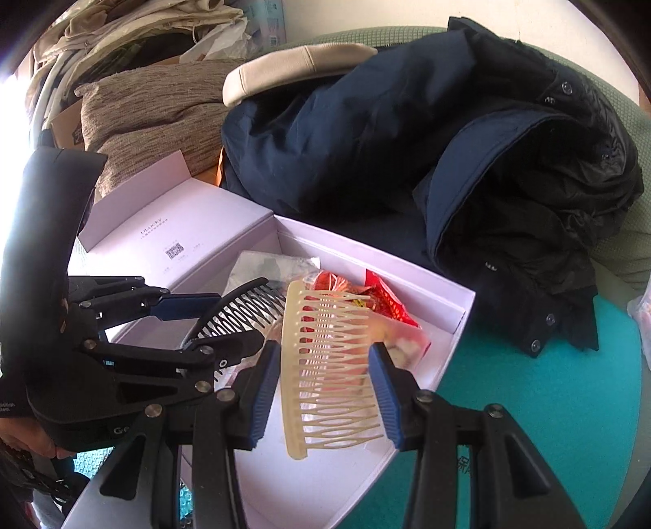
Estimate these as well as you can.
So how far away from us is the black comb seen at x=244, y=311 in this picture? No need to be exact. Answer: It's about 18 centimeters away.
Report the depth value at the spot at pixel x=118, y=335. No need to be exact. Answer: Depth: 17 centimeters.
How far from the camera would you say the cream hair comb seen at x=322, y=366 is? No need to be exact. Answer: Somewhere near 12 centimeters.
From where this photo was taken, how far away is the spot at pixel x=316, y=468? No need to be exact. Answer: Roughly 14 centimeters.
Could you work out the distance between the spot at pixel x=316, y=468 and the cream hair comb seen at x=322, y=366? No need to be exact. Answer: The distance is about 9 centimeters.
